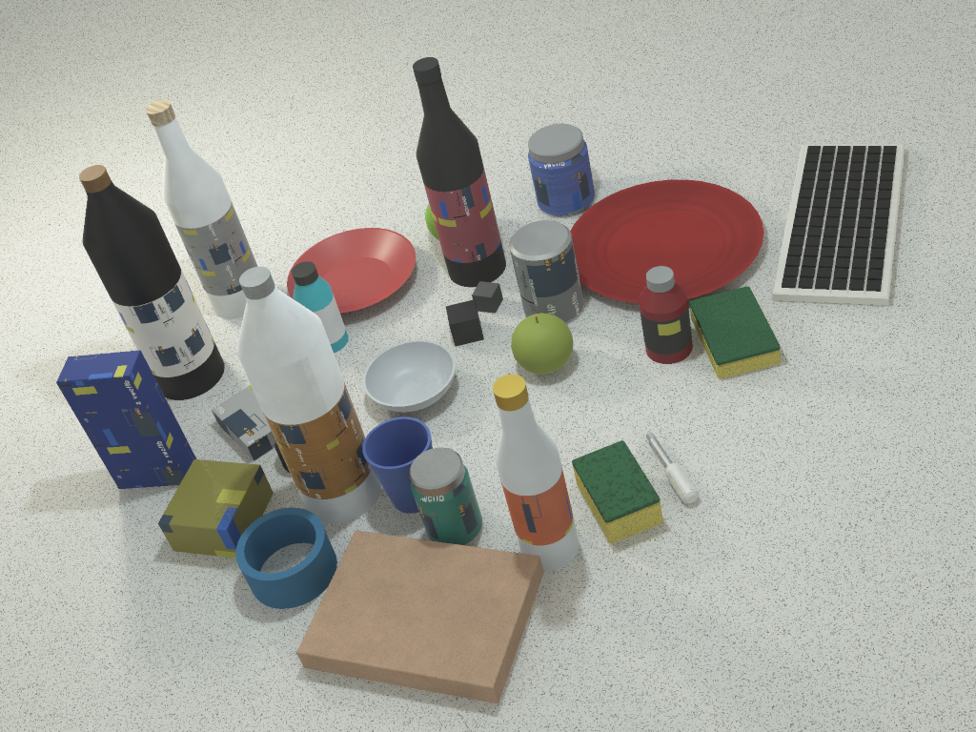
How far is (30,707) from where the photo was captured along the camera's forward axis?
1.273 m

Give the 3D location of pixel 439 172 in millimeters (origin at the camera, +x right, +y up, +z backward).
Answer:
(-57, 228, -1503)

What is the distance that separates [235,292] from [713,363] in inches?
24.55

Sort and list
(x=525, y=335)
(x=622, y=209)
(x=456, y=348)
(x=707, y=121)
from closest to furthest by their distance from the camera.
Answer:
(x=525, y=335), (x=456, y=348), (x=622, y=209), (x=707, y=121)

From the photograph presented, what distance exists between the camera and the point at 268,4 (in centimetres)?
233.1

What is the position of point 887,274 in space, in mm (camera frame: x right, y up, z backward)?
(461, 106, -1470)

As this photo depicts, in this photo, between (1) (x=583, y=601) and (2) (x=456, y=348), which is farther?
(2) (x=456, y=348)

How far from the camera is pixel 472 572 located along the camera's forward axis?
4.114 feet

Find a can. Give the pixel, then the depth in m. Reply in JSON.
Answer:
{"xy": [547, 270], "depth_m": 1.473}

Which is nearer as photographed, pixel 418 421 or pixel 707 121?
pixel 418 421

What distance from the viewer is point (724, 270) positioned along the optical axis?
5.027ft

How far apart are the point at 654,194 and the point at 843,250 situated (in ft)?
0.890

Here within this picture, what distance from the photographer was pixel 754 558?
48.64 inches

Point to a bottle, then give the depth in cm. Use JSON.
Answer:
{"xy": [305, 401], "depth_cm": 125.1}

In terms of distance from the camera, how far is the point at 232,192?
6.211 ft

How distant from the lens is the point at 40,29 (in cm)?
244.4

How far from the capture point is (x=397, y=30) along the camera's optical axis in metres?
2.162

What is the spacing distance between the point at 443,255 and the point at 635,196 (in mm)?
267

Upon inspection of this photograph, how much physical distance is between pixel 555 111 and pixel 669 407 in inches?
25.51
